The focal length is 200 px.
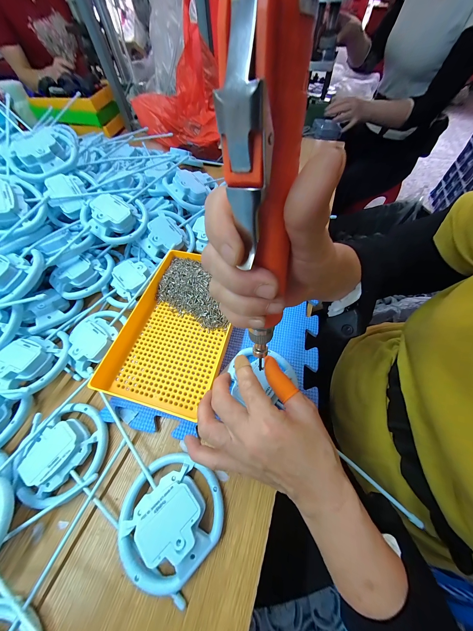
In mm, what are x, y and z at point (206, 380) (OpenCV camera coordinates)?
(-40, 86, 273)

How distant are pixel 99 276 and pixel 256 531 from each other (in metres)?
0.413

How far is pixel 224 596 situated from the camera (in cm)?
19.5

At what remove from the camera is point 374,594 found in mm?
140

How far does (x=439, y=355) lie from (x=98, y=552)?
0.401 metres

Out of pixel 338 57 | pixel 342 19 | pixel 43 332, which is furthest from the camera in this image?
pixel 338 57

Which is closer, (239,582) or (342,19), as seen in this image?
(239,582)

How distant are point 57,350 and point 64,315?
6.8 centimetres

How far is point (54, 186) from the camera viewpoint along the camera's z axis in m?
0.345

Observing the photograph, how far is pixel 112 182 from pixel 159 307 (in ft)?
0.858

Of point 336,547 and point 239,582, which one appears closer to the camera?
point 336,547

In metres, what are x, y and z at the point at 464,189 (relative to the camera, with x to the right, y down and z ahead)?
(1.867, -1.038, 1.679)

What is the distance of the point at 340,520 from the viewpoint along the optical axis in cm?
15.5

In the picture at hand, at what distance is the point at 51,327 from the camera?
0.326m

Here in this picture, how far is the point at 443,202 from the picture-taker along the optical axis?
1.822 meters

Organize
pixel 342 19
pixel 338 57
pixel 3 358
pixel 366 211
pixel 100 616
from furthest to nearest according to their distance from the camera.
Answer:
pixel 366 211, pixel 338 57, pixel 342 19, pixel 3 358, pixel 100 616

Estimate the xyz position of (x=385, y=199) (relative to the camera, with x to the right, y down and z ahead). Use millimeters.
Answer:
(894, -693, 1225)

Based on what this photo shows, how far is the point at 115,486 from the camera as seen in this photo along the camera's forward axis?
244 millimetres

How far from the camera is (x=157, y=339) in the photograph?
0.306m

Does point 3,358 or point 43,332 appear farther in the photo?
point 43,332

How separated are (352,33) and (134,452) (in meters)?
1.364

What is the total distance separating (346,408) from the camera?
326 millimetres

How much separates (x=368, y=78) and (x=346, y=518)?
5.245 feet
